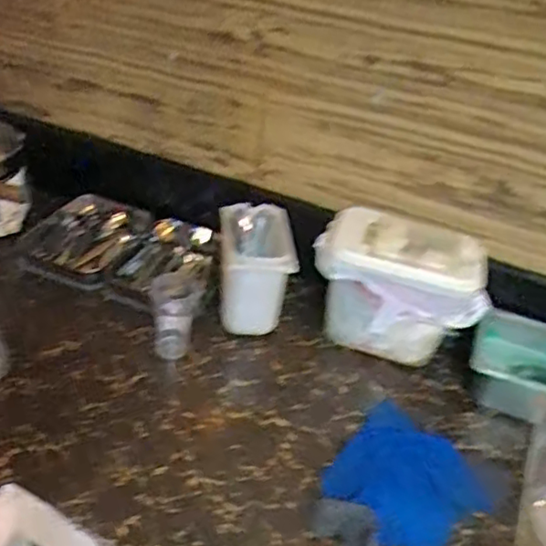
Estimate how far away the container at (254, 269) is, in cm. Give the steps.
Endpoints: (259, 204), (259, 336)
Physical size ≈ 24.8 cm
Apparent size = 336 − 204 = 132 px
Focal length ≈ 620 px
Depth = focal length × physical size ÷ apparent size = 620 × 24.8 ÷ 132 = 116.5 cm
